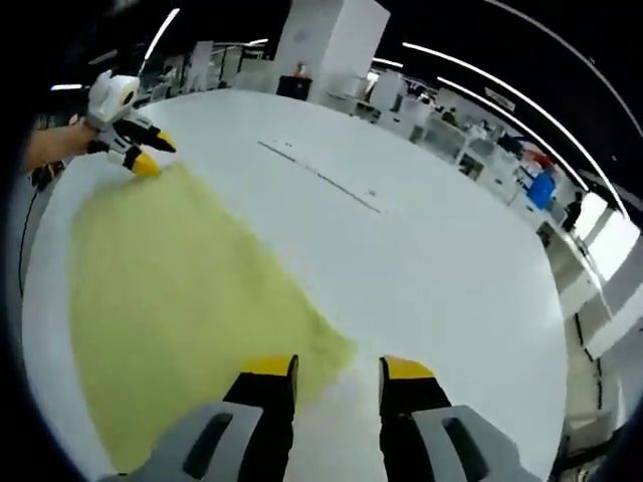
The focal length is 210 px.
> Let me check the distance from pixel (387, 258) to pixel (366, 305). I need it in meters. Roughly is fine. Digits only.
0.06
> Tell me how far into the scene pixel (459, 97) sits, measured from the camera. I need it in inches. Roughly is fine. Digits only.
141
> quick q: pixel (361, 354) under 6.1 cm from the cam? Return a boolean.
false
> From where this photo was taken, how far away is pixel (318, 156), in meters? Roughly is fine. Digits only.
0.35
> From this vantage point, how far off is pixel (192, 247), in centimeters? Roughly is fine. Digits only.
15
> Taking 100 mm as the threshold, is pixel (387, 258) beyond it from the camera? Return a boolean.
true
